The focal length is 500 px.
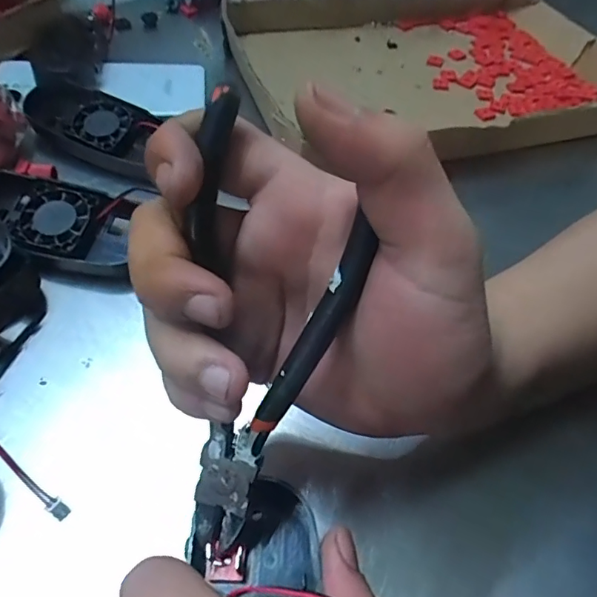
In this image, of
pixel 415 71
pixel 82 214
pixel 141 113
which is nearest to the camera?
pixel 82 214

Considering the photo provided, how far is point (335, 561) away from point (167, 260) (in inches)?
4.39

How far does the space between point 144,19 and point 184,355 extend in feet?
1.476

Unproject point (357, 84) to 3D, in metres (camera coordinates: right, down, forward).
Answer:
(0.053, -0.193, 0.454)

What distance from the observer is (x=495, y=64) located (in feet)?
1.544

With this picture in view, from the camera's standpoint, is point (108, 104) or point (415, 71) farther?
point (415, 71)

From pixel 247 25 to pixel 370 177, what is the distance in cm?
42.8

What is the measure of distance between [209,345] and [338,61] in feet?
1.306

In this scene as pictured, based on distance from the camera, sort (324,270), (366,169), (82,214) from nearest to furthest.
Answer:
(366,169), (324,270), (82,214)

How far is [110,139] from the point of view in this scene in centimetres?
34.3

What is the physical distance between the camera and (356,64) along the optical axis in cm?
46.4

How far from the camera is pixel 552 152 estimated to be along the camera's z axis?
401 millimetres

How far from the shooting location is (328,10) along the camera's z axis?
19.46 inches

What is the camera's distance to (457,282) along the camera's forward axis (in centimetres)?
13.4

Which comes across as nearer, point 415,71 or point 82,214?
point 82,214

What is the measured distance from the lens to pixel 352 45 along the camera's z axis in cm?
48.0

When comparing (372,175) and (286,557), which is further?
(286,557)

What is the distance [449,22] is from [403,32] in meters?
0.053

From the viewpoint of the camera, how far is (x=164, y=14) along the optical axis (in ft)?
1.649

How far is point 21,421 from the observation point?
238 millimetres

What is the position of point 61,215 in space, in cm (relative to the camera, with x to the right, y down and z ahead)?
(-13.7, -4.8, 29.2)

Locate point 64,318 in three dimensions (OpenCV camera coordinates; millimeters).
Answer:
(-125, 11, 271)

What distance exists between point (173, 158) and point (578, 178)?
358 millimetres
